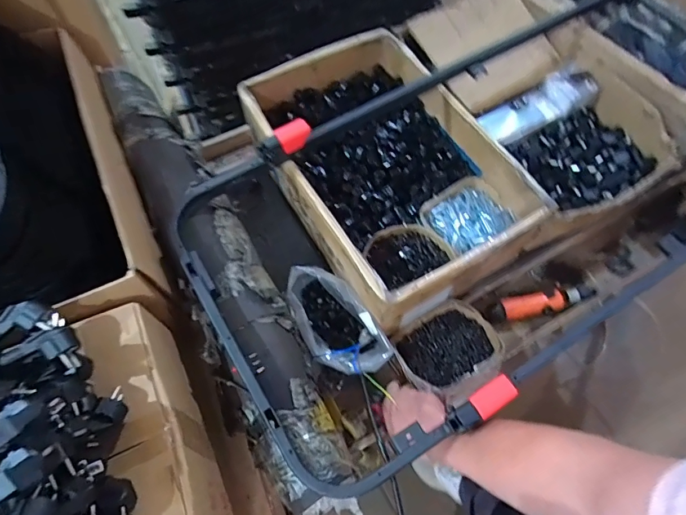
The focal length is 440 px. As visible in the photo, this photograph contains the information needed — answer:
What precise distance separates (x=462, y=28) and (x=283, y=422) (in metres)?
0.97

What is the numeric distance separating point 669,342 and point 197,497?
4.162 ft

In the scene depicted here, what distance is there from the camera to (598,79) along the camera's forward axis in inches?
39.41

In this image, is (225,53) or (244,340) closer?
(244,340)

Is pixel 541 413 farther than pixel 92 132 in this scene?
Yes

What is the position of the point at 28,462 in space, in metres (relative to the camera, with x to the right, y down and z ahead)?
(-0.255, 0.166, 0.358)

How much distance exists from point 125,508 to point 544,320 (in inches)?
29.33

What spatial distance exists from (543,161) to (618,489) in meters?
0.71

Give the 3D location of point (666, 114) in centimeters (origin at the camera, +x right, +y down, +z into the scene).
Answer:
(68.3, -30.2, 93.3)

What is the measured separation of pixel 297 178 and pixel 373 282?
0.23 meters

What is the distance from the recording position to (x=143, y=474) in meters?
0.48

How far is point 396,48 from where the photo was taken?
36.76 inches

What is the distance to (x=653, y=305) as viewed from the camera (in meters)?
1.22

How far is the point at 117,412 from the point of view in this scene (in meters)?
0.48

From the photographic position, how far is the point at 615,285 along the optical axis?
36.47 inches

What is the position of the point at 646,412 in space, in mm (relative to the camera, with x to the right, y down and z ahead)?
(896, 457, 1302)

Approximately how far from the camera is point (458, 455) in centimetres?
52.9

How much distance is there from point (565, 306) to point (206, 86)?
1.76 meters

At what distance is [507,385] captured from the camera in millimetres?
515

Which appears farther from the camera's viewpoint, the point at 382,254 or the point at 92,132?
the point at 382,254

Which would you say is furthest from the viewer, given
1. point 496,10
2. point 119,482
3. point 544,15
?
point 496,10

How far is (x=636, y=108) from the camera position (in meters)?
0.91

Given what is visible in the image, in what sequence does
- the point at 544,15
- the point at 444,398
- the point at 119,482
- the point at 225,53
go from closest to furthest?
the point at 119,482 < the point at 444,398 < the point at 544,15 < the point at 225,53
